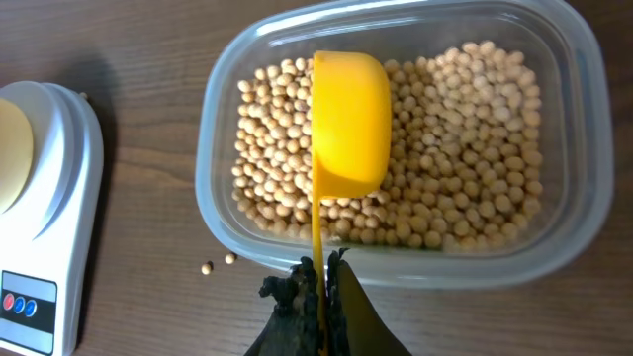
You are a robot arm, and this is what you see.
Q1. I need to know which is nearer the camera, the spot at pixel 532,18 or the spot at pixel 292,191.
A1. spot at pixel 532,18

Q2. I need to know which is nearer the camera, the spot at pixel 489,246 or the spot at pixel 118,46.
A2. spot at pixel 489,246

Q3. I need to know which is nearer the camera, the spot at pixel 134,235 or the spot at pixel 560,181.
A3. spot at pixel 560,181

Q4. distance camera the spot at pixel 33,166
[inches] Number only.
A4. 9.5

